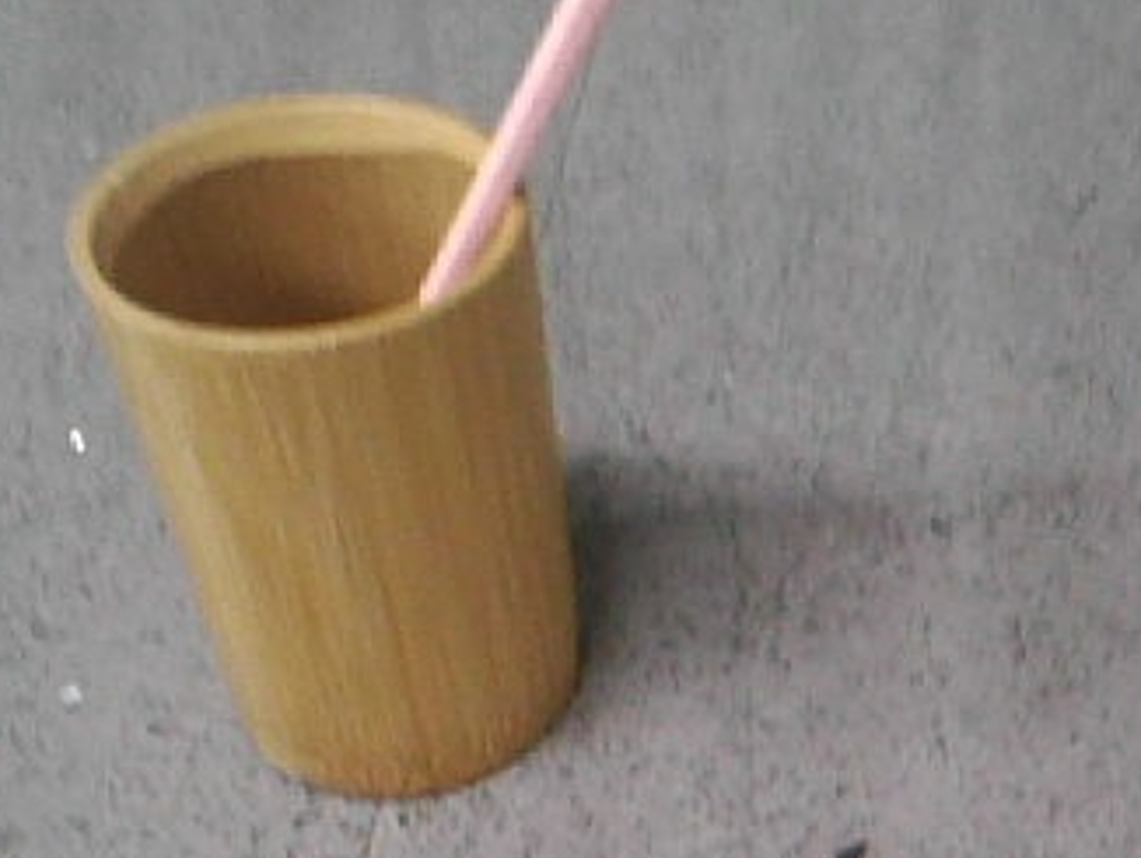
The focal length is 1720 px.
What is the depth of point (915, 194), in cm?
54.2
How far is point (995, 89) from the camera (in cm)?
58.3
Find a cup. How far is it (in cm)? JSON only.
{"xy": [351, 446], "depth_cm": 30.5}
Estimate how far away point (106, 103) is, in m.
0.583
